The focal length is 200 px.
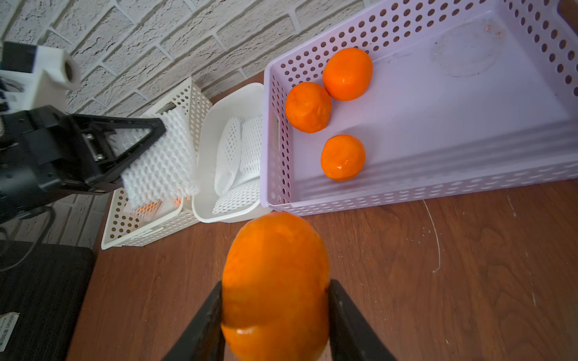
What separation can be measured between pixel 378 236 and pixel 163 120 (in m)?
0.30

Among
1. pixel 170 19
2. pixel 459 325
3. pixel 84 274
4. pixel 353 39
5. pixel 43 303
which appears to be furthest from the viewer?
pixel 84 274

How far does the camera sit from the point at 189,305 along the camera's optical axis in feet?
1.19

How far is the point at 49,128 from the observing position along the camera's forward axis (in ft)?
0.61

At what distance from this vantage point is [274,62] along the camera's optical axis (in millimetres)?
356

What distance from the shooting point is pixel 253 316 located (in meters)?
0.07

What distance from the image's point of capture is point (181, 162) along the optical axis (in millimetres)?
239

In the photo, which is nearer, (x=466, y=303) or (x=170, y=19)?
(x=466, y=303)

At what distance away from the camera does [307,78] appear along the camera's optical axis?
0.38 m

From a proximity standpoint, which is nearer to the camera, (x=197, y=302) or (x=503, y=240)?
(x=503, y=240)

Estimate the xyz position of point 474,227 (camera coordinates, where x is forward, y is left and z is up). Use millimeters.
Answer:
(216, -209, -50)

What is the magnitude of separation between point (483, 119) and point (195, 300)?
49.1 cm

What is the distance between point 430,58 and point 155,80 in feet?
2.06

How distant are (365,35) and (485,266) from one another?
31.9 centimetres

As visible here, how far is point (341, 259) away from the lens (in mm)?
268

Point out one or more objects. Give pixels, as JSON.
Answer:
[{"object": "lilac perforated basket", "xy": [438, 190]}]

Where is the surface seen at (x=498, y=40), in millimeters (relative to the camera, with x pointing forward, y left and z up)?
(263, -287, 165)

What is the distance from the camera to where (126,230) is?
479 millimetres
